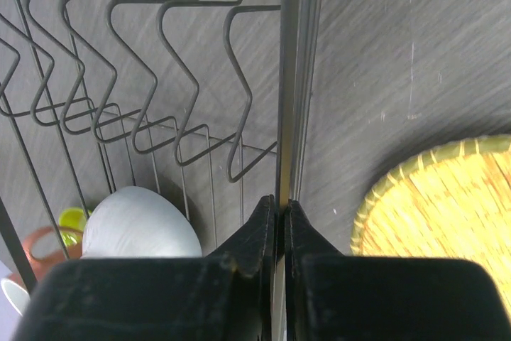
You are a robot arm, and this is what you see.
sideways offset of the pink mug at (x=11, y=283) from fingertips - Left by 12 in
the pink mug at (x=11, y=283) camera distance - 13 in
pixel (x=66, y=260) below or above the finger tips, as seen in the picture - Below
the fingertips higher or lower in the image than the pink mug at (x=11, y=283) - Higher
